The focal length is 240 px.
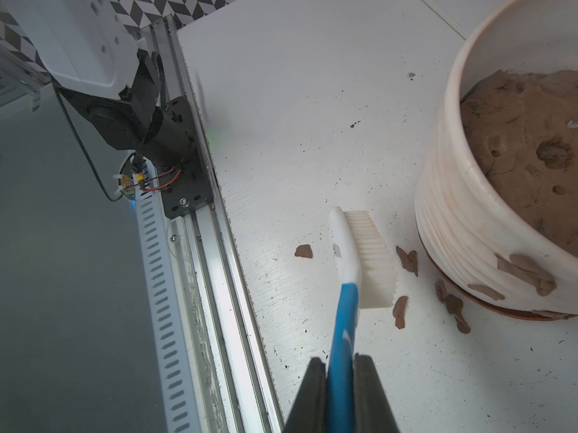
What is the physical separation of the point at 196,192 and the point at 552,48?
38.5 cm

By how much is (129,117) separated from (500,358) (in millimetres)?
454

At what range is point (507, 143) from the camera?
0.509 ft

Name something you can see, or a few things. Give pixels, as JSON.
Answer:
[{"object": "orange-brown saucer", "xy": [505, 310]}, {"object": "white brush", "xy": [368, 258]}]

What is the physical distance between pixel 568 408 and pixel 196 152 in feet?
1.668

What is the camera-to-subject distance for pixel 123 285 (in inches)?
14.07

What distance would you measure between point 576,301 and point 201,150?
421 millimetres

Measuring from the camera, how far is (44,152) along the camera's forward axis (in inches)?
18.74

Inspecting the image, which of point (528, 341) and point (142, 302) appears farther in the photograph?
point (142, 302)

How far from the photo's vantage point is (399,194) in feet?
0.956

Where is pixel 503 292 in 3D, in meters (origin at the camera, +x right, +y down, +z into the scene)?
(0.140, 0.046, 0.139)

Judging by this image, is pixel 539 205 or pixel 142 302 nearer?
pixel 539 205

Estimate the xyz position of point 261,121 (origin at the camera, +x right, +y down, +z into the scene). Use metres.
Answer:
(-0.038, -0.134, 0.381)

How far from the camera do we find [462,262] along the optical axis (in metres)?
0.152

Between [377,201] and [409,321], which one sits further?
[377,201]

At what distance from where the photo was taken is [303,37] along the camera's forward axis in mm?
411

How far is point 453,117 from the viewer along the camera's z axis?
124 millimetres

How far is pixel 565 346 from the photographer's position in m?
0.203
